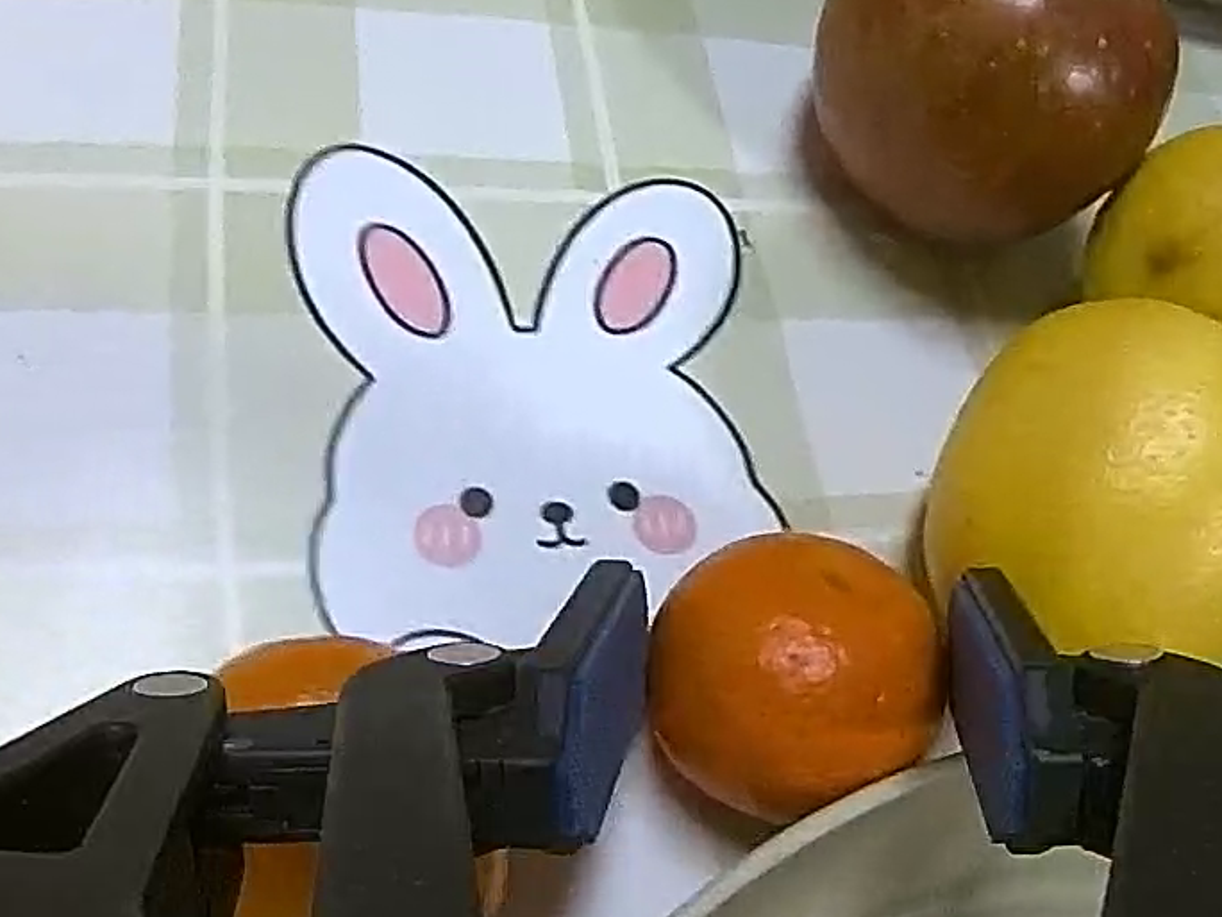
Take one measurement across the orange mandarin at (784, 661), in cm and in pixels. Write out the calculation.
Actual size ≈ 3.4 cm
Edge pixels: (729, 544), (847, 794)
Size in pixels = √((847 − 729)² + (794 − 544)²) = 276 px
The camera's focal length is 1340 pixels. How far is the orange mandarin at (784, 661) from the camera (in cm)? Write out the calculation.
Depth = focal length × actual size / size in pixels = 1340 × 3.4 / 276 = 16.5 cm
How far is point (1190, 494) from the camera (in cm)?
16.7
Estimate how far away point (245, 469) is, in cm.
16.6
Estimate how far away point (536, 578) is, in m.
0.17
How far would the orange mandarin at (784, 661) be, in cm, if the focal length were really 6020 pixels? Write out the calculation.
Depth = focal length × actual size / size in pixels = 6020 × 3.4 / 276 = 74.2 cm
